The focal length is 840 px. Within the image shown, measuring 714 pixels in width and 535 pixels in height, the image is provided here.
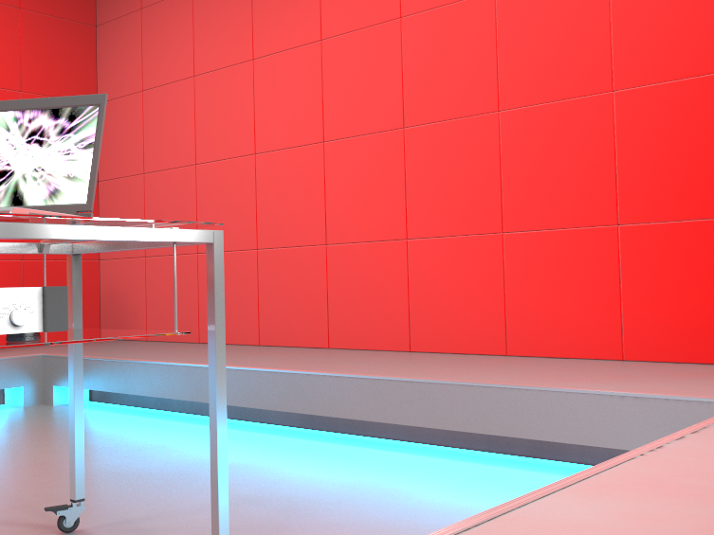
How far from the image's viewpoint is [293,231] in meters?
4.22

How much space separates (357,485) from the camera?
92.8 inches

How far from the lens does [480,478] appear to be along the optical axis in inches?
93.7

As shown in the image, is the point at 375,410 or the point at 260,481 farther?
the point at 375,410

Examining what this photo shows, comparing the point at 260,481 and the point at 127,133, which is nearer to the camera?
the point at 260,481

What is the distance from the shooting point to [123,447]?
3.05 metres

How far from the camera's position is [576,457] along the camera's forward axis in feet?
8.31

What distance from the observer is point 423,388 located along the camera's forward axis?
2.67 metres

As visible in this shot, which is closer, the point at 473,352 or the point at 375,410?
the point at 375,410

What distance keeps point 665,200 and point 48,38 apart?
3.91 m

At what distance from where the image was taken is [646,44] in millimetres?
2986

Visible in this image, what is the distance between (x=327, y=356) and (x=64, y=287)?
88.2 inches

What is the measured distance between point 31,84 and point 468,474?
12.8 feet

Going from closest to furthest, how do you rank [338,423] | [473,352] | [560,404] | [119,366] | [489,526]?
1. [489,526]
2. [560,404]
3. [338,423]
4. [473,352]
5. [119,366]

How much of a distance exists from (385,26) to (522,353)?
161 cm

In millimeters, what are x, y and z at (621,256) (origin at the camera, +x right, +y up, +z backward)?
(974, 42, -3055)

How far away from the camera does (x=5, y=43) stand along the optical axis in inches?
197

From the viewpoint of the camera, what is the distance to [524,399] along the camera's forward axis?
7.95ft

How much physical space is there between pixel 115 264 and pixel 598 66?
3.33 m

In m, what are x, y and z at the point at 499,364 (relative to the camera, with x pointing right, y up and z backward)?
(0.52, -0.36, -3.09)

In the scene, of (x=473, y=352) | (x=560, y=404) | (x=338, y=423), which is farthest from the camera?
(x=473, y=352)

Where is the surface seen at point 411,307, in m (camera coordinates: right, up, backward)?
(0.24, -0.18, -3.72)

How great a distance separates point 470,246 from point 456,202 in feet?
0.67
